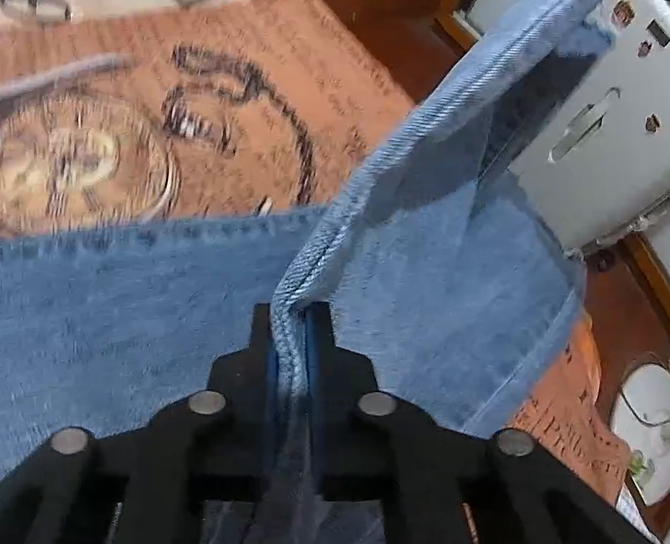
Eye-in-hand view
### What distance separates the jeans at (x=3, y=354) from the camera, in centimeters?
12.5cm.

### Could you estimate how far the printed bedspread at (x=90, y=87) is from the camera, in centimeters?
24.2cm.

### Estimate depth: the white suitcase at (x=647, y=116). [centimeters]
59.2cm.

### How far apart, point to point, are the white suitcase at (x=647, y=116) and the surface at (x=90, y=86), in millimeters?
802mm.

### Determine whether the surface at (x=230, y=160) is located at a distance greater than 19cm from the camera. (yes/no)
Yes.

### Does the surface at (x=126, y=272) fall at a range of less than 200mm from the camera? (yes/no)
Yes.

